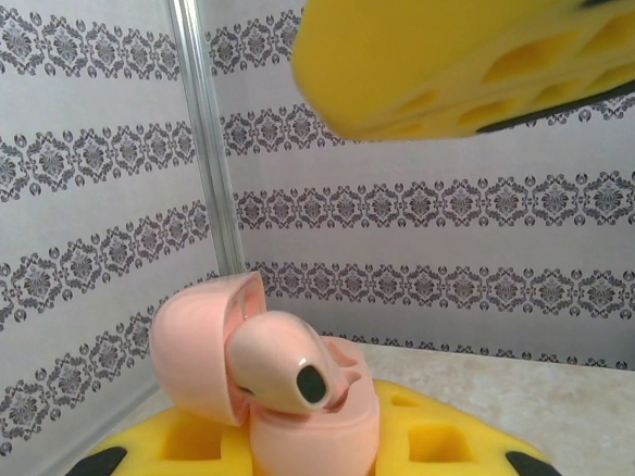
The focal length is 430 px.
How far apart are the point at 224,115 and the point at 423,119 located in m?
0.717

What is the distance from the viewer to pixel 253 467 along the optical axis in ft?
0.196

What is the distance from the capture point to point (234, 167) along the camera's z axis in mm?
760

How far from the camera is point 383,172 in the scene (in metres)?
0.655

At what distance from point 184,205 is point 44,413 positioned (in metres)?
0.360

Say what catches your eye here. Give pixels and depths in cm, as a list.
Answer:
- open charging case (319, 436): 5.6 cm
- lid (193, 353): 6.0 cm
- pale salmon earbud (281, 376): 5.4 cm

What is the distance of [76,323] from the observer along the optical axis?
1.764 feet

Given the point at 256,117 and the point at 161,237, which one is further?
the point at 256,117

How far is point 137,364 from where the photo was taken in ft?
2.046

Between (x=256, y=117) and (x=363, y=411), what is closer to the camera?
(x=363, y=411)

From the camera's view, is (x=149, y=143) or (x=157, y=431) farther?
(x=149, y=143)

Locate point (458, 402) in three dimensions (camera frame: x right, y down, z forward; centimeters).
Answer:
(16.9, 19.8, 50.9)

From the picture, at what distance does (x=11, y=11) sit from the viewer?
47.3 centimetres

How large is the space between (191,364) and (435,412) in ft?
0.133

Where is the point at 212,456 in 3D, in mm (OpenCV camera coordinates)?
(-17, 36, 69)

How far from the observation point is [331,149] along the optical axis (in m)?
0.678

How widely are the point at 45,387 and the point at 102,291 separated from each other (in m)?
0.135

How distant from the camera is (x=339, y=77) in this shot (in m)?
0.061
